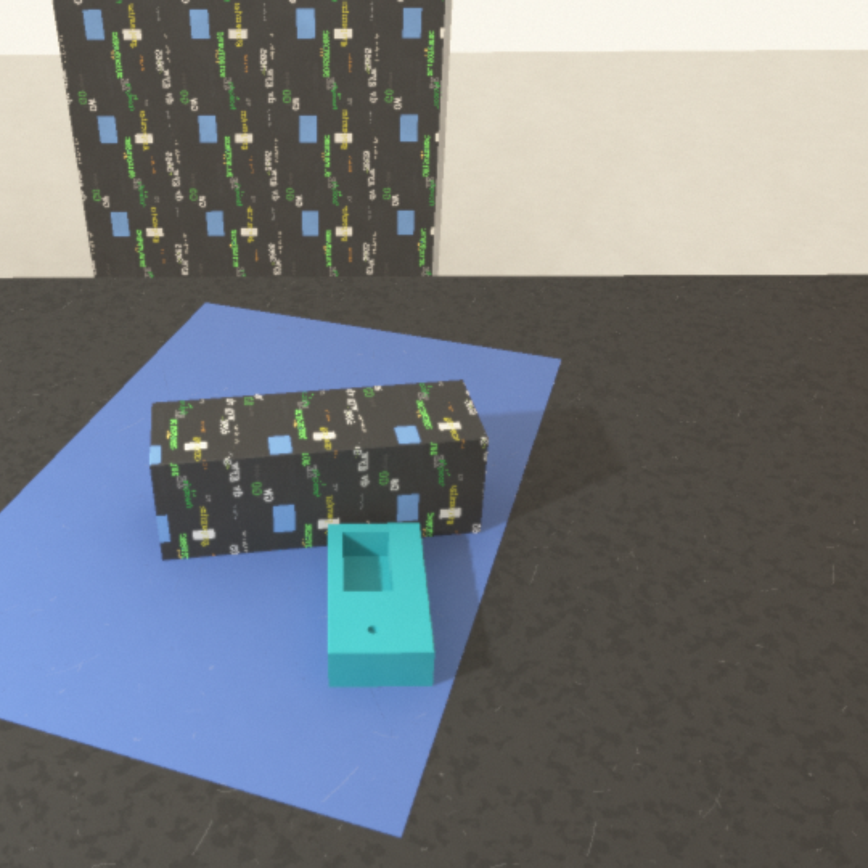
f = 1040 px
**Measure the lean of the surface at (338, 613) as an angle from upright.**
Approx. 90°.

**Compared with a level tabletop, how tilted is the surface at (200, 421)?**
Approx. 0°.

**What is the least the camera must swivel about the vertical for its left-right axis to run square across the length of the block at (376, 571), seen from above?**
Approx. 7°.

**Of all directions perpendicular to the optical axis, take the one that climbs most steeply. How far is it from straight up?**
Approx. 34°.

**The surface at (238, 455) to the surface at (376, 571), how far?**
Approx. 10 cm.

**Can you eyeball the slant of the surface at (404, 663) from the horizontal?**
Approx. 90°.

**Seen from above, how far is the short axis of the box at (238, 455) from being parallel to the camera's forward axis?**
Approx. 12°.

